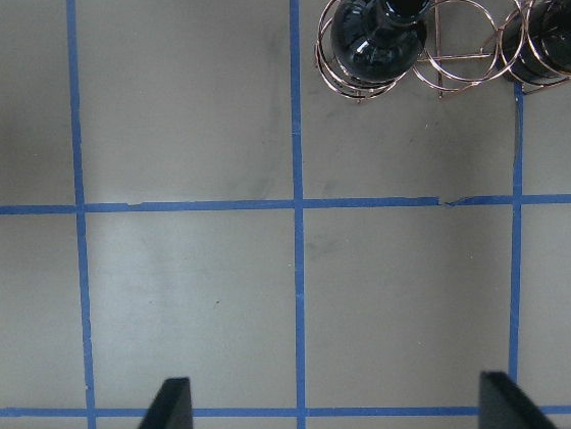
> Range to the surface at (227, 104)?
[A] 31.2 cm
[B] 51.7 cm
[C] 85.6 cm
[B]
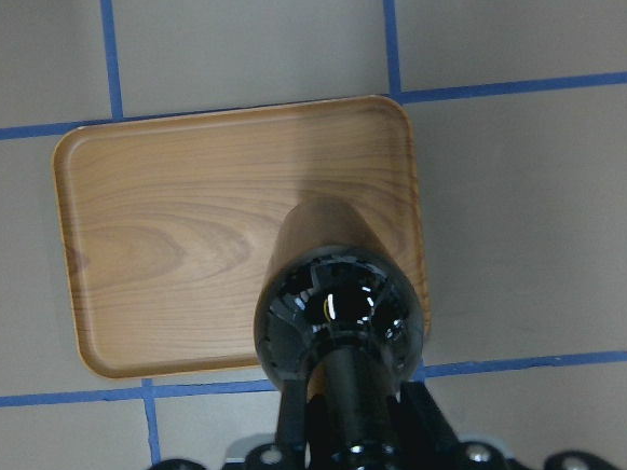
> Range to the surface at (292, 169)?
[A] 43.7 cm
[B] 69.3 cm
[A]
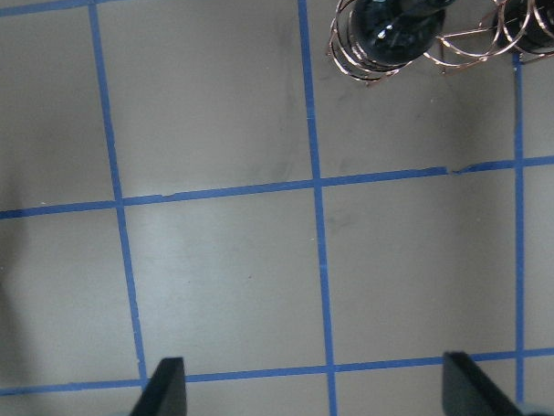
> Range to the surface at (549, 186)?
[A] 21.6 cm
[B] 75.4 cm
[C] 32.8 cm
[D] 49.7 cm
[D]
